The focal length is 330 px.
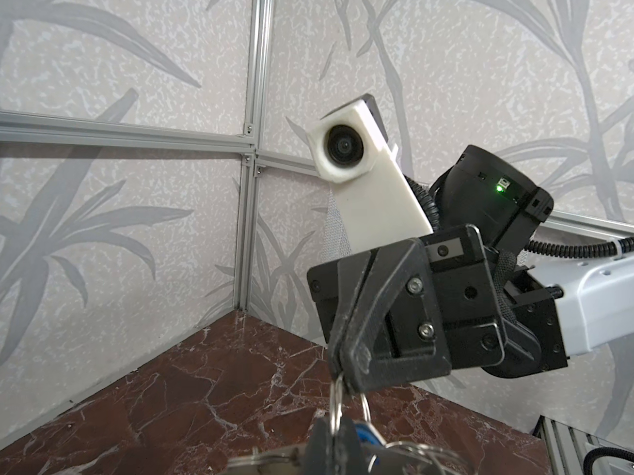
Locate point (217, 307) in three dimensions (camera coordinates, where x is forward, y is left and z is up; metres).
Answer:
(0.830, 0.246, -0.166)

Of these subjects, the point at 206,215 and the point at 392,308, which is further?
the point at 206,215

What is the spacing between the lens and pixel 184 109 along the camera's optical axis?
2.049 ft

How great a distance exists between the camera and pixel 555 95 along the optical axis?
0.53 meters

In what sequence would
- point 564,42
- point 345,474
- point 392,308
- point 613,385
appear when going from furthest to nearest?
point 613,385
point 564,42
point 392,308
point 345,474

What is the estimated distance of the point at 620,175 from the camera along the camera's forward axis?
19.84 inches

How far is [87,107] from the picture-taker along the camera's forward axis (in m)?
0.48

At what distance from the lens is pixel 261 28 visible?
71.7cm

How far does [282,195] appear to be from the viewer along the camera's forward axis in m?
0.79

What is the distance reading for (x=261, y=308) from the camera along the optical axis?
887 millimetres

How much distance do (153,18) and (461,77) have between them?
52.1 cm

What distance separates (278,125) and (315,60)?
0.15 metres

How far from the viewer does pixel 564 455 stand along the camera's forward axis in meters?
0.53

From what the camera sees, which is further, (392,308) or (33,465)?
(33,465)

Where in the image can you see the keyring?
(337, 407)

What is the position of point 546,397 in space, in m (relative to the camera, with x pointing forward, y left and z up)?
(0.606, -0.451, -0.294)

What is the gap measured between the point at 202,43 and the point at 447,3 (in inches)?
17.53

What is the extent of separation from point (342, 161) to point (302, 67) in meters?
0.62

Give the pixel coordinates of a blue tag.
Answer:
(366,436)
